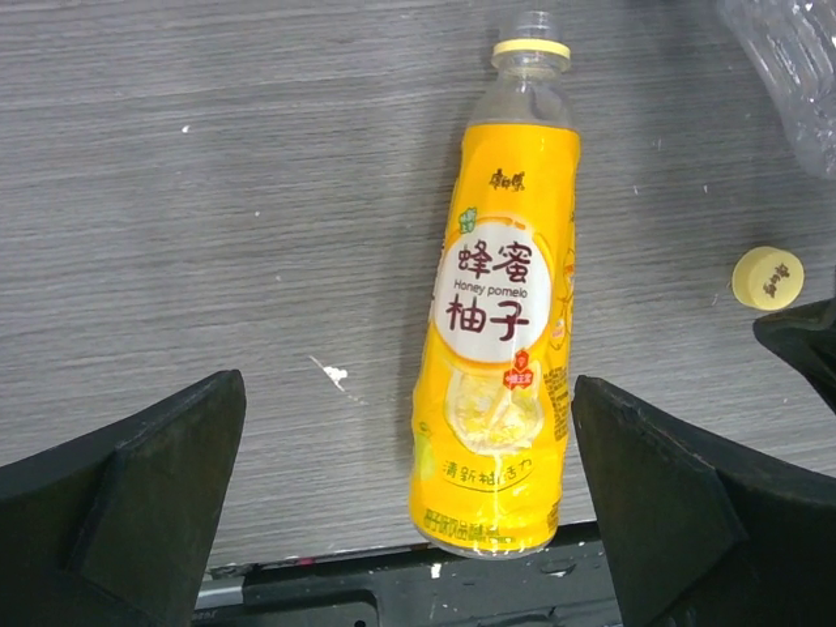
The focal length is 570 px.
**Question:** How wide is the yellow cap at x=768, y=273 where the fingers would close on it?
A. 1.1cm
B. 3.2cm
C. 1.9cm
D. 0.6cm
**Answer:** B

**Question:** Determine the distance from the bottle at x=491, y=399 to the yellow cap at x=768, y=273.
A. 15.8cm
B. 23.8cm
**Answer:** A

